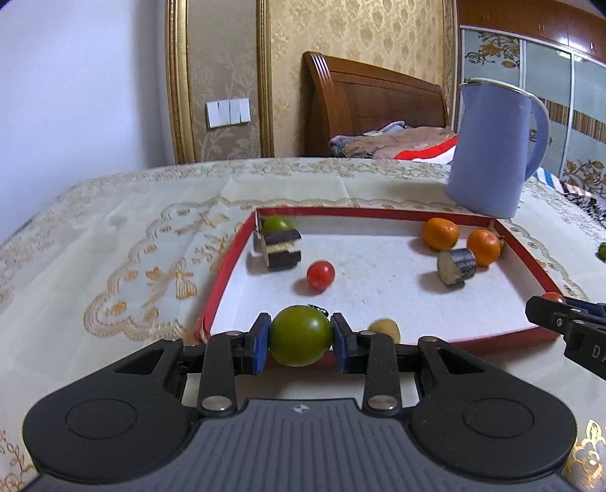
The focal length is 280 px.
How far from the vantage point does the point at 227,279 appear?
23.8 cm

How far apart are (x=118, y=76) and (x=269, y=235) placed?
853 millimetres

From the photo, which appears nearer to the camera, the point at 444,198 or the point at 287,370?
the point at 287,370

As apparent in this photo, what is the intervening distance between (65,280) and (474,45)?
4.123 m

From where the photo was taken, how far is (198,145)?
876 millimetres

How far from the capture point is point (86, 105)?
0.601 metres

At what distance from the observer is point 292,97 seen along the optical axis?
111.7cm

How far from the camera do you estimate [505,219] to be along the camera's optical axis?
403 millimetres

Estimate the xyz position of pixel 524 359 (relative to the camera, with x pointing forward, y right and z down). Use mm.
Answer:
(173, 192, 92)

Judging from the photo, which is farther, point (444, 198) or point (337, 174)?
point (337, 174)

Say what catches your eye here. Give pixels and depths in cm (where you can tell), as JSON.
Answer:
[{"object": "green fruit", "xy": [277, 224], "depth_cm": 30.0}, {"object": "embroidered tablecloth", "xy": [114, 246], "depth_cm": 32.6}, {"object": "yellowish fruit", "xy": [384, 330]}, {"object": "small red tomato", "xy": [320, 275], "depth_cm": 24.9}, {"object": "green tomato", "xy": [300, 341], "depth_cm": 13.0}, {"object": "red-edged tray", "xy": [224, 273], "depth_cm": 23.1}]

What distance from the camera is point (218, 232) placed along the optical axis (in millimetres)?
348

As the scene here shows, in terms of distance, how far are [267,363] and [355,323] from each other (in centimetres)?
8.1

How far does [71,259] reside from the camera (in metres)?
0.297

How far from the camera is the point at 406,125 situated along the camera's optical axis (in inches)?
65.78

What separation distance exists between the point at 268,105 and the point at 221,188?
2.260 feet

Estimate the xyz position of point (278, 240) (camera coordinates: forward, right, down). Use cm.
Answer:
(27.1, -2.0, -1.1)

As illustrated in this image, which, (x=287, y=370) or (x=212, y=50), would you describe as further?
(x=212, y=50)
